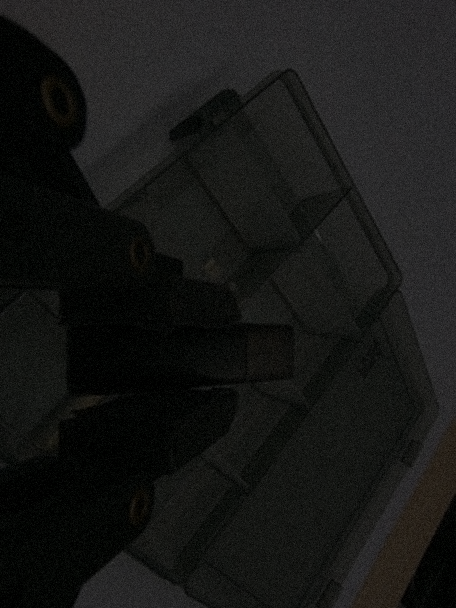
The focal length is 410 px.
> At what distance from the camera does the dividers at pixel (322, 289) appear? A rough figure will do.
21 cm
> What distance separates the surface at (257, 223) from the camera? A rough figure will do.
21 cm
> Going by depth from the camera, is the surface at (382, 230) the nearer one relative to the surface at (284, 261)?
no
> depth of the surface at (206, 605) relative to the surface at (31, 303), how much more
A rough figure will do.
4 cm
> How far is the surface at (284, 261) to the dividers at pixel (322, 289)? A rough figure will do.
3 cm
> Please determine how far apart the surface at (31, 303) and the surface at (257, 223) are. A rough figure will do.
11 cm
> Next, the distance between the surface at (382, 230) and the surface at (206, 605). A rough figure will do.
26 cm
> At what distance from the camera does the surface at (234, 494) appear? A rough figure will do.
19 cm
